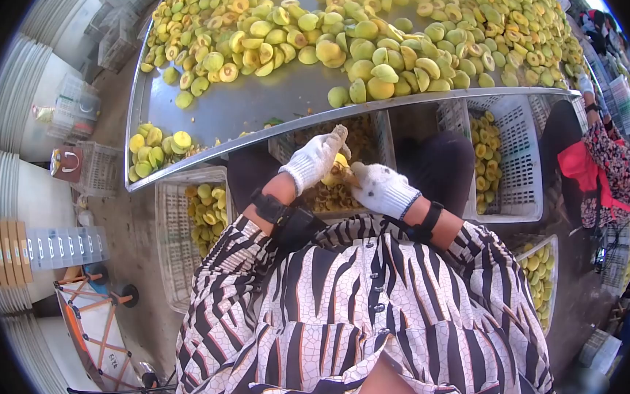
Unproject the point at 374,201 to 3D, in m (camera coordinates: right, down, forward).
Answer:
(0.099, 0.008, 0.366)

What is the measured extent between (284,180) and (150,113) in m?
0.653

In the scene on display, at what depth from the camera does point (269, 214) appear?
0.342 m

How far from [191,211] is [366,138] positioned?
807 millimetres

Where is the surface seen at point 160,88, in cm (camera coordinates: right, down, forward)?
(-56.5, -39.5, 60.4)

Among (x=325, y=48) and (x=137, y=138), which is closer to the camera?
(x=325, y=48)

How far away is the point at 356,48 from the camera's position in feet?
1.439

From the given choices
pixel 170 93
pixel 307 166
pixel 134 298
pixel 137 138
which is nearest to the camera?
pixel 307 166

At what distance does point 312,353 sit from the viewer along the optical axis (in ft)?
0.555

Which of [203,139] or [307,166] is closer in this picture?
[307,166]

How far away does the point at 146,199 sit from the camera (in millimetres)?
994

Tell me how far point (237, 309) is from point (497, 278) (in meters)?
0.367

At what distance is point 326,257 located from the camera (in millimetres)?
305

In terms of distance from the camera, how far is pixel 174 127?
0.572 metres

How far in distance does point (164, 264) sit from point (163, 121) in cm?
52.9

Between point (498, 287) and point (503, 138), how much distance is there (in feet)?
2.879

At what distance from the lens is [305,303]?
0.766 feet

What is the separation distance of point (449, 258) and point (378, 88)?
0.366 meters

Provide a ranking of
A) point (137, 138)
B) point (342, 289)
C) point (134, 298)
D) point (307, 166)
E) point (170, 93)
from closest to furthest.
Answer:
point (342, 289)
point (307, 166)
point (137, 138)
point (170, 93)
point (134, 298)

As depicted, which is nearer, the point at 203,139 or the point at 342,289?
the point at 342,289

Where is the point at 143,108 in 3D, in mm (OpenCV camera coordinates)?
(-643, -329, 610)

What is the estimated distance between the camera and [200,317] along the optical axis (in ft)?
0.731

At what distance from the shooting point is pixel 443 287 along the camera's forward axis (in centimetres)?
22.7
